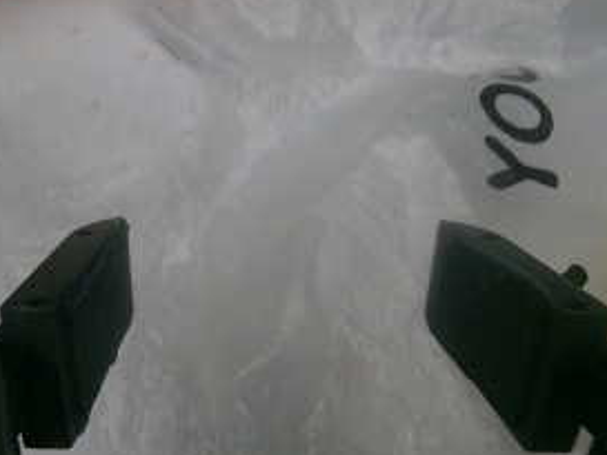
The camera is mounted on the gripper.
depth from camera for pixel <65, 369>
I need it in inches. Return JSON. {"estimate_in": 2.6}
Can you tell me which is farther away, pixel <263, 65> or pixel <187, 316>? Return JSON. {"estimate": "pixel <263, 65>"}
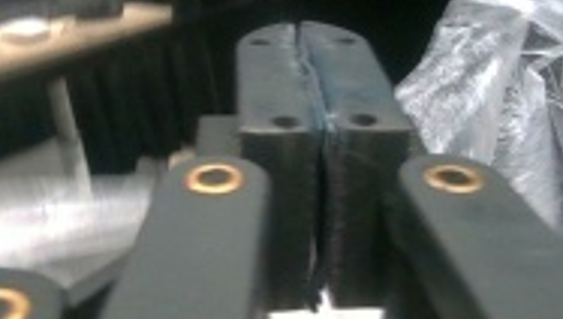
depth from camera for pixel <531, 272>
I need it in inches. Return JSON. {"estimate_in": 2.5}
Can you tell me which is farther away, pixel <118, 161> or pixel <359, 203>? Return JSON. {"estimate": "pixel <118, 161>"}
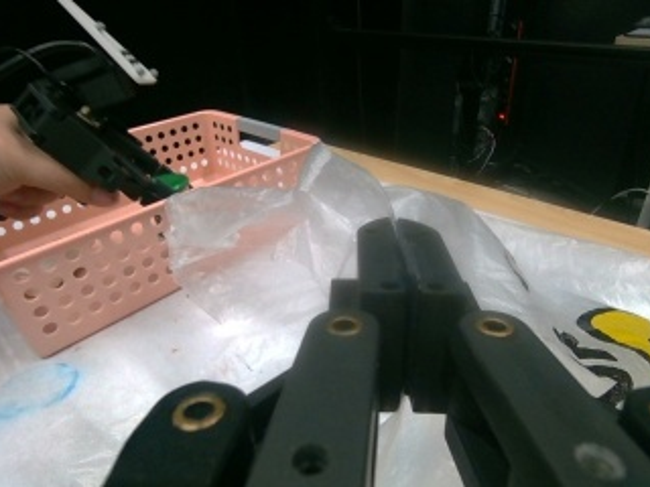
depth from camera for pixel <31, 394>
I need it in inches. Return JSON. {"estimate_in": 11.4}
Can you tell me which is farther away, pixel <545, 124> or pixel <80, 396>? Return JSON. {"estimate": "pixel <545, 124>"}
